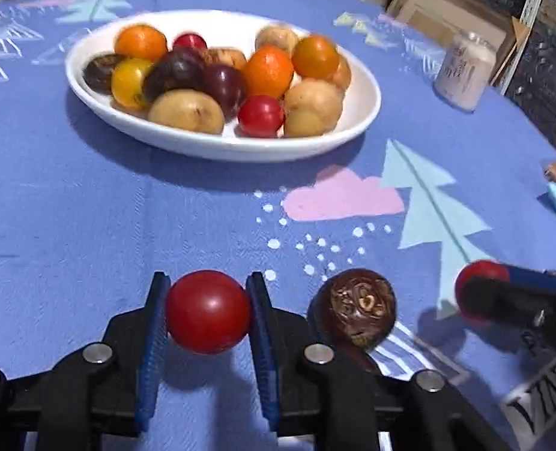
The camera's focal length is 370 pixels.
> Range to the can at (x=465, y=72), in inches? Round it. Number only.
15
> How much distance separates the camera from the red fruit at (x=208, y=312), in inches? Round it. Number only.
4
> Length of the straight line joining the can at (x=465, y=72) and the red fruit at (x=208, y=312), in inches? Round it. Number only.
16
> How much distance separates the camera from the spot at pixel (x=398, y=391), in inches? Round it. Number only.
3
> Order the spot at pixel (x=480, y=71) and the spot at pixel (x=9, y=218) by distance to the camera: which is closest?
spot at pixel (x=9, y=218)
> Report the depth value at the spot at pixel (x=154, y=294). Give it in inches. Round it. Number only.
4
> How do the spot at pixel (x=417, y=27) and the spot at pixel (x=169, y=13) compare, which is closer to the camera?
spot at pixel (x=169, y=13)
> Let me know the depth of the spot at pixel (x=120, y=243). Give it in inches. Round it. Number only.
7
